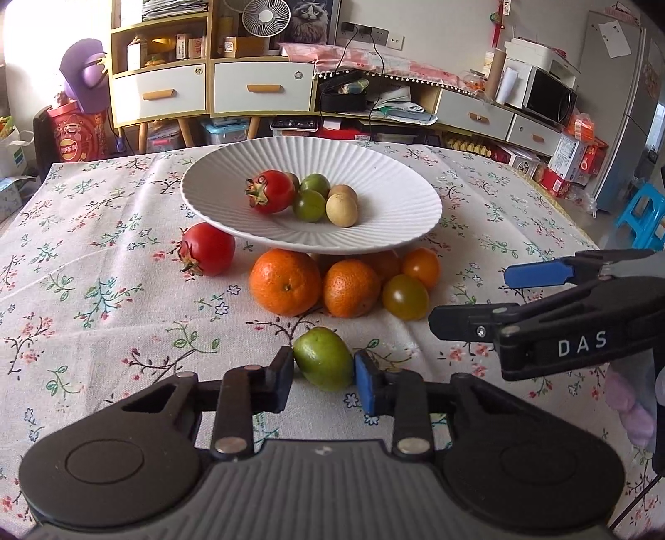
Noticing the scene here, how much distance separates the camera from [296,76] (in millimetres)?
930

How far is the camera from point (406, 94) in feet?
3.61

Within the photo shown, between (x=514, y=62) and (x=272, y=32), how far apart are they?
3.856ft

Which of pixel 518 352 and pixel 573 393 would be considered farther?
pixel 573 393

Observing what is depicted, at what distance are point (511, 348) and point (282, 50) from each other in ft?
4.13

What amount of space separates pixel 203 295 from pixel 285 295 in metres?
0.06

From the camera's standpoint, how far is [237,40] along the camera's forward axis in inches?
30.80

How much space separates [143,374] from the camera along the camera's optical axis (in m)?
0.15

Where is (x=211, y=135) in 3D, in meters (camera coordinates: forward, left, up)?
(1.067, 0.438, 0.587)

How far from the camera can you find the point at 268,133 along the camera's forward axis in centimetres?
114.3

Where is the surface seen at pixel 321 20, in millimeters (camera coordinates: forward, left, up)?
(960, 4, 1126)

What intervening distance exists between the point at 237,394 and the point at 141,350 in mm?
112

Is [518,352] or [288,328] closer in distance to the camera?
[518,352]

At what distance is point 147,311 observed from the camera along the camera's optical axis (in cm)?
17.9

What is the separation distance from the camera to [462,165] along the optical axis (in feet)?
1.41

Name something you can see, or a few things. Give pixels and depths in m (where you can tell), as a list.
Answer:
- table stand drawer cabinets (208,89): 0.888 m
- olive tomato (405,296): 0.186 m
- red tomato (269,190): 0.221 m
- green fruit (324,357): 0.143 m
- orange tomato (421,268): 0.203 m
- white ribbed plate (386,236)

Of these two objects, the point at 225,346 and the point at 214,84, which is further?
the point at 214,84

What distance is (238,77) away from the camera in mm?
882
